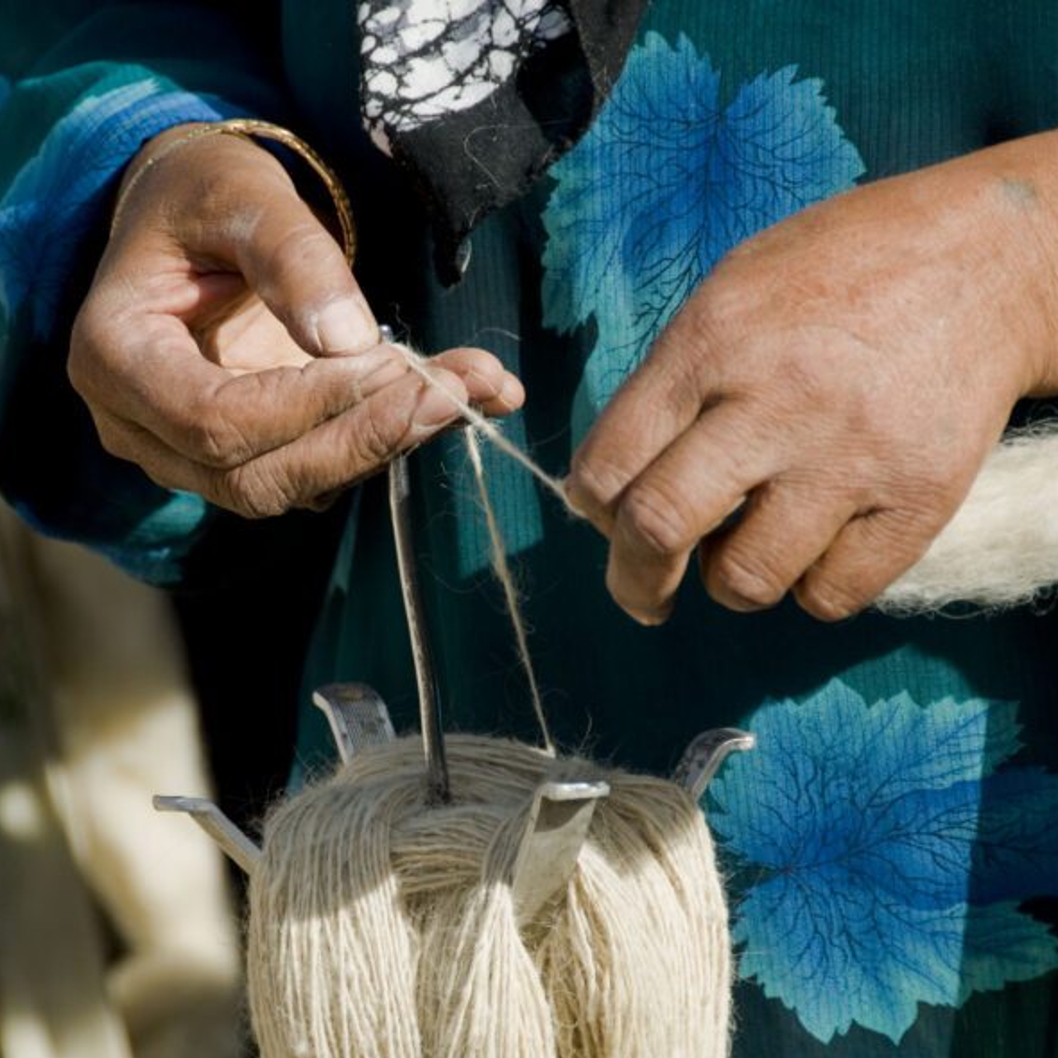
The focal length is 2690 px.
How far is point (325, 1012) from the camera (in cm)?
61.1
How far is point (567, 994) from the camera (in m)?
0.619
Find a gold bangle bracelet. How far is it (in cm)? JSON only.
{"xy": [255, 137], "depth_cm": 71.9}
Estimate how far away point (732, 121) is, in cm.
67.8
